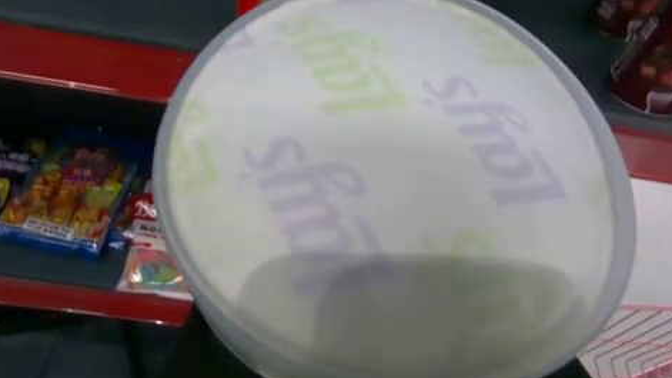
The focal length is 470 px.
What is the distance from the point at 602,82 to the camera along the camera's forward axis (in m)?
0.439

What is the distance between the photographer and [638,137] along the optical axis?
0.408 m

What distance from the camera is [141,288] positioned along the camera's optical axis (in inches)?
25.53

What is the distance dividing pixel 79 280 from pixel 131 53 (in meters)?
0.423

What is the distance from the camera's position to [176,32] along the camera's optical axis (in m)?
0.374

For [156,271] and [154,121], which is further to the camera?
[154,121]

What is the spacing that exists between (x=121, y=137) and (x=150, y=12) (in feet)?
1.480

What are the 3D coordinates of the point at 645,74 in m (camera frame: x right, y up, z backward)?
(0.254, 0.093, -0.403)

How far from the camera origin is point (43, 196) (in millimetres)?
683

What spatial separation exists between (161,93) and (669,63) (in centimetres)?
40.3

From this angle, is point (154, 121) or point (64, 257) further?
point (154, 121)

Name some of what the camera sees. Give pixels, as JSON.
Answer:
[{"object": "translucent white lid", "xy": [393, 197]}]

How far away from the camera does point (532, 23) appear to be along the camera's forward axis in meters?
0.498

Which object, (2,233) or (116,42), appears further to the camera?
(2,233)

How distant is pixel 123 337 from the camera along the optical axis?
964 millimetres

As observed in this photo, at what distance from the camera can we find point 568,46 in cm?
47.7

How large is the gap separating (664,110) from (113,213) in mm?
683

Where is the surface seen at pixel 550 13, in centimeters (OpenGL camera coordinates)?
(23.1, 18.9, -52.8)
